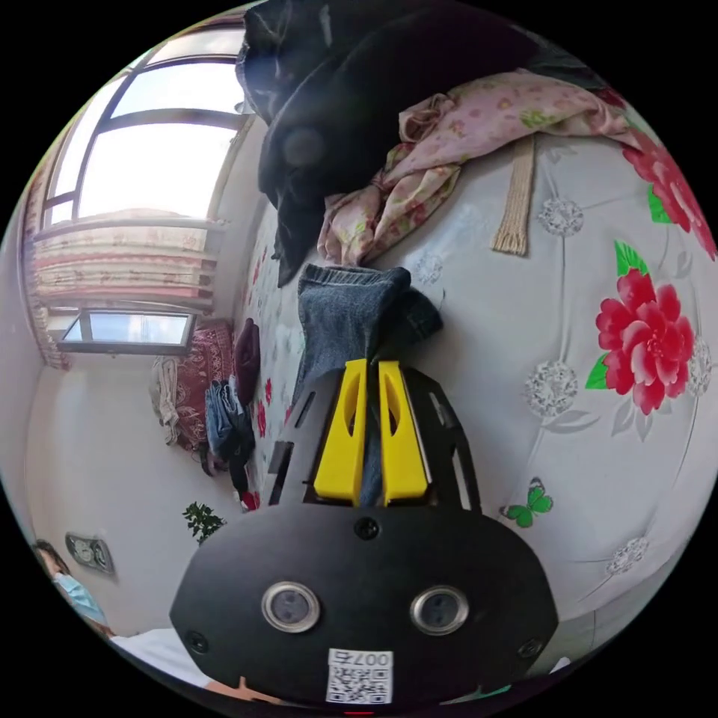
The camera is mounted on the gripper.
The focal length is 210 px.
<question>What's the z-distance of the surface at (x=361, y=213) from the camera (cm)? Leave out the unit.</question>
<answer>19.0</answer>
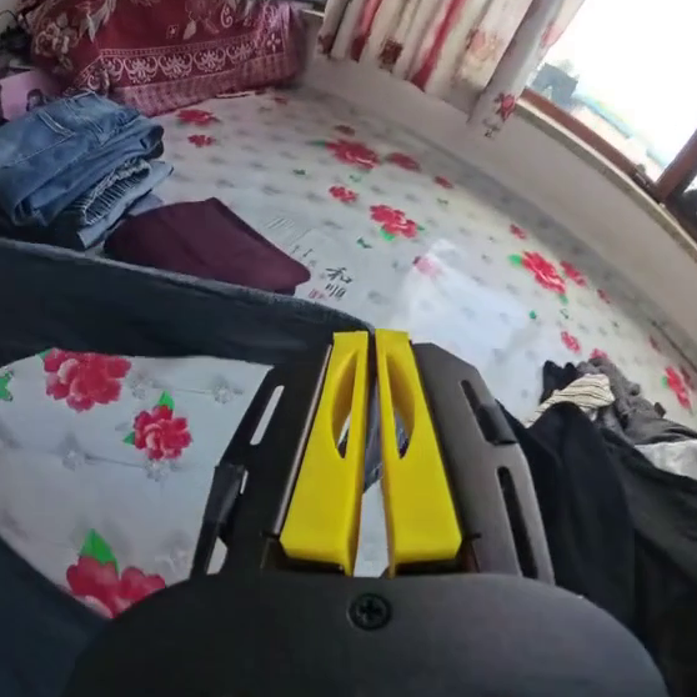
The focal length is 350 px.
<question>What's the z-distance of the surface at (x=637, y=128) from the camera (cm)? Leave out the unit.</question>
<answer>98.3</answer>
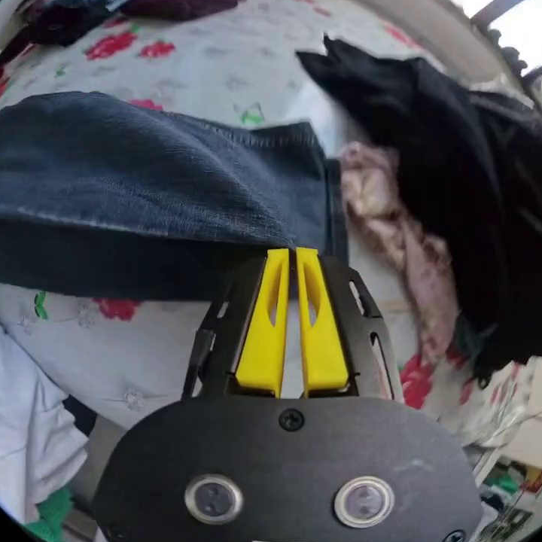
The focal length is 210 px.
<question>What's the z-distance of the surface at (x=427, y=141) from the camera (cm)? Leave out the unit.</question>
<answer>21.7</answer>
